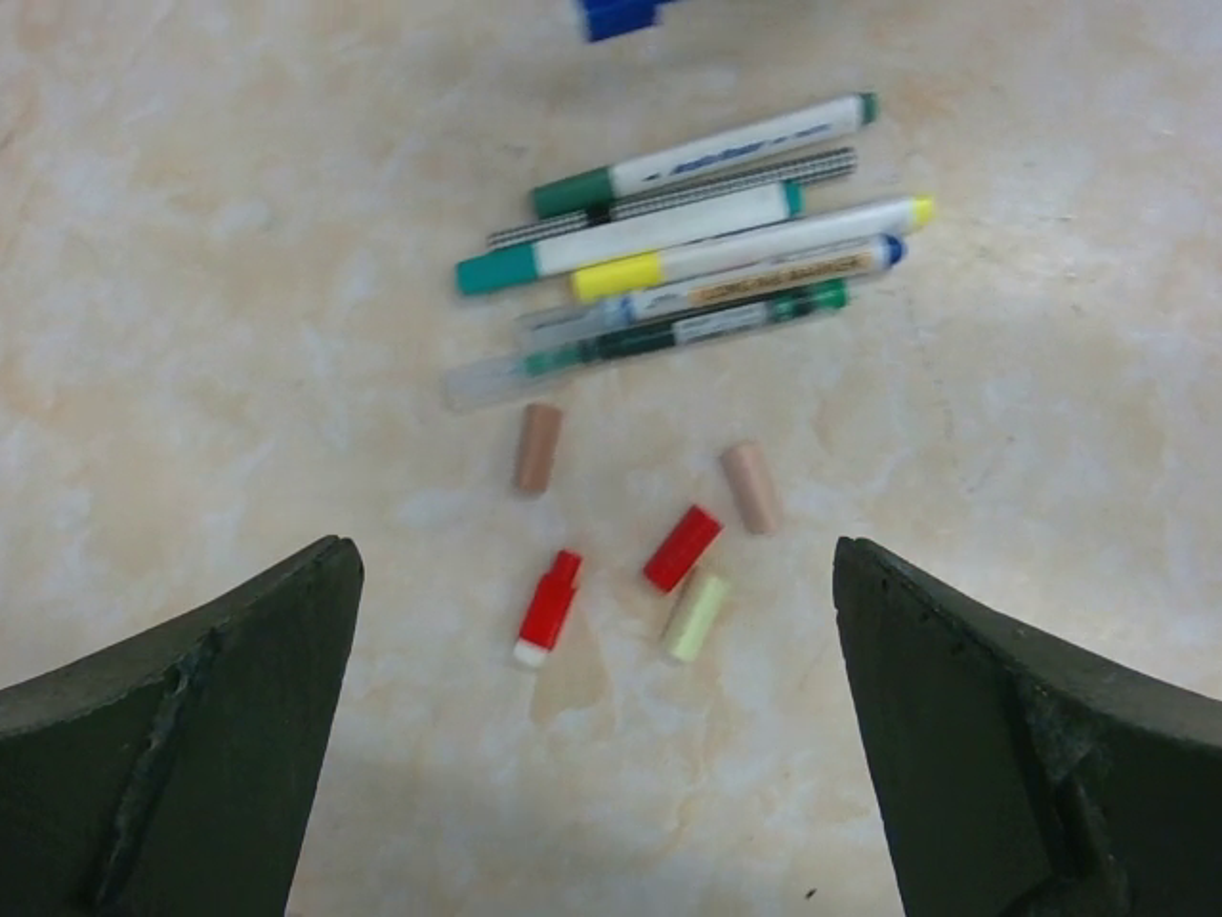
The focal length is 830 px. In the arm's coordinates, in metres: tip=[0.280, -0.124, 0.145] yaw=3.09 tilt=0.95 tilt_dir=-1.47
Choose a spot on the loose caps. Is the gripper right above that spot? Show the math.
Loose caps: pixel (682, 547)
Going straight down, the gripper lands at: (674, 541)
Error right in the picture ≈ 0.002 m
Error up in the picture ≈ -0.002 m
Picture right, in the arm's axes = (cos(yaw), sin(yaw)) = (cos(3.09), sin(3.09)) = (-0.999, 0.052)
Picture up, in the arm's axes = (-sin(yaw), cos(yaw)) = (-0.052, -0.999)
Move = error right * picture right + error up * picture up = 0.002 * (-0.999, 0.052) + (-0.002) * (-0.052, -0.999) = (-0.002, 0.002) m
Target = tip + move = (0.280, -0.124) + (-0.002, 0.002) = (0.278, -0.122) m
Length of the move = sqrt((-0.002)^2 + 0.002^2) = 0.003 m
Lined up (within 0.02 m)? 0.003 < 0.02, so yes
